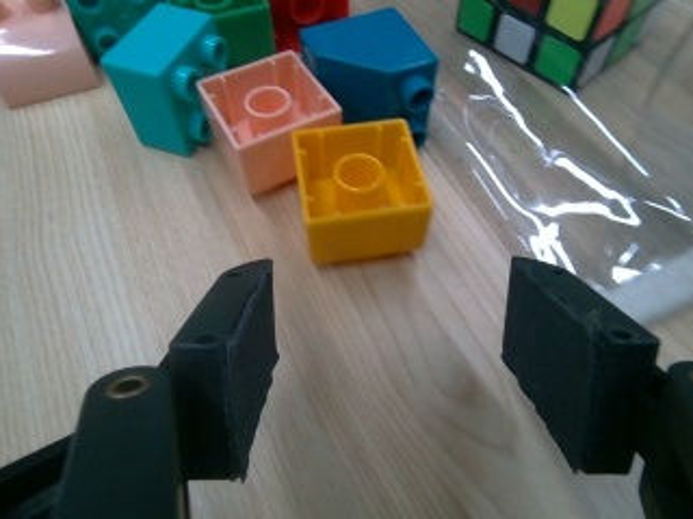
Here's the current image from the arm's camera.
Prompt: Report the depth value at point x=332, y=213. Measure in cm.
Response: roughly 11.3 cm

Prompt: How far from the camera would you say point x=535, y=463 is? Measure in cm.
Response: roughly 10.5 cm

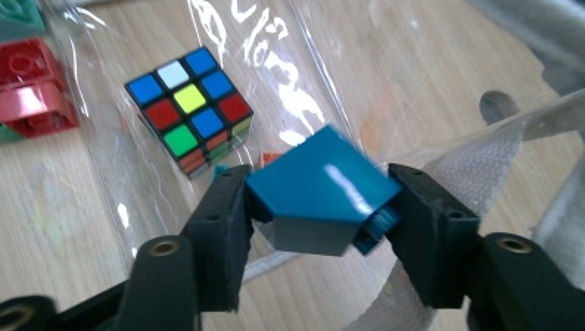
Prompt: Report the depth value at point x=240, y=99. Measure in cm.
Response: roughly 19.9 cm

Prompt: How far from the camera would you say point x=324, y=165 is? Measure in cm.
Response: roughly 9.1 cm

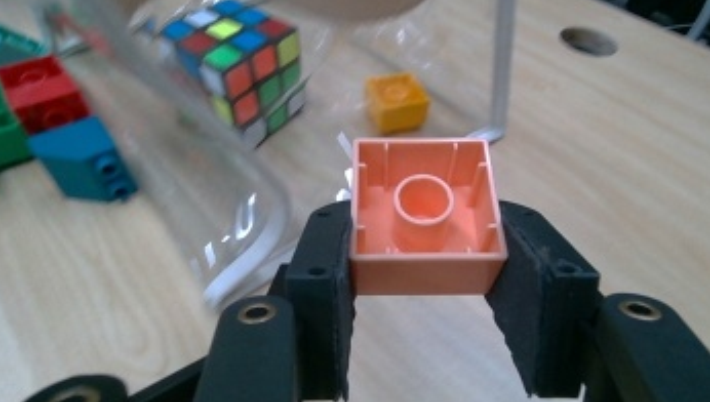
Prompt: Report the depth value at point x=680, y=136. Measure in cm.
Response: roughly 29.6 cm

Prompt: How far from the camera would you say point x=366, y=275 is? Measure in cm.
Response: roughly 9.0 cm

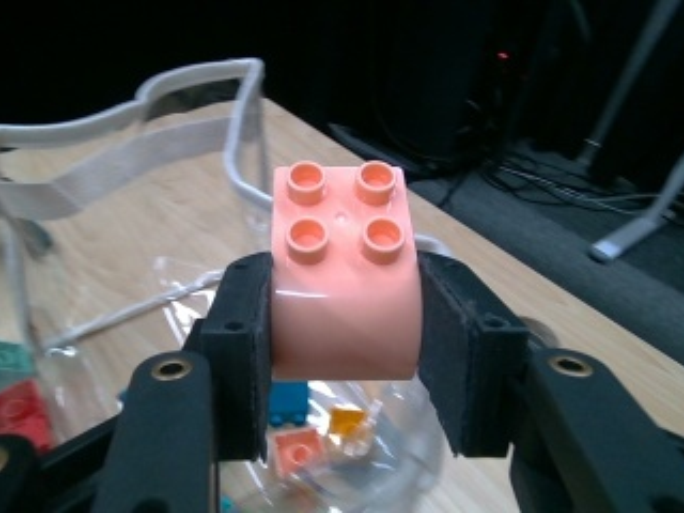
Prompt: Report the depth value at point x=477, y=41. Measure in cm.
Response: roughly 156.7 cm

Prompt: How far from the camera would you say point x=631, y=289 is? Measure in cm.
Response: roughly 157.2 cm

